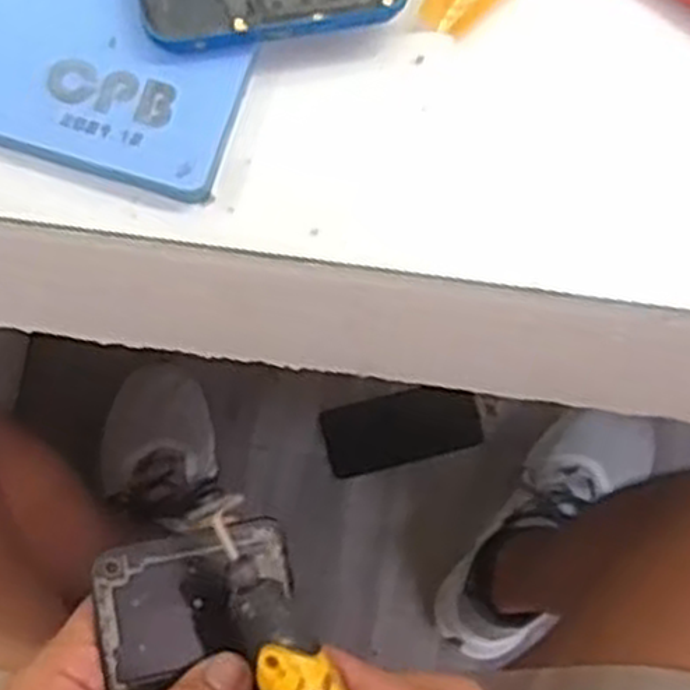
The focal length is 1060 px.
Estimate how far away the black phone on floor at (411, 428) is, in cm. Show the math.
Edges: (325, 449), (480, 407)
True size ≈ 15.9 cm
Apparent size = √((480 - 325)² + (449 - 407)²) = 161 px
Distance = focal length × true size / apparent size = 1060 × 15.9 / 161 = 104.7 cm
